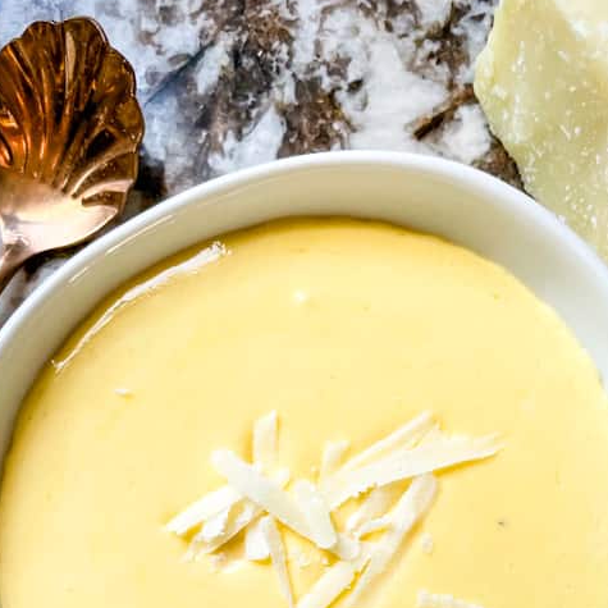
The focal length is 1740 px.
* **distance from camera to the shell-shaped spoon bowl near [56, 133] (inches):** 13
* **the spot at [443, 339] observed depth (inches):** 12
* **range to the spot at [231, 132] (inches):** 14
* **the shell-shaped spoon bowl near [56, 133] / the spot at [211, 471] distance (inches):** 3
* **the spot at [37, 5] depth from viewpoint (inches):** 14
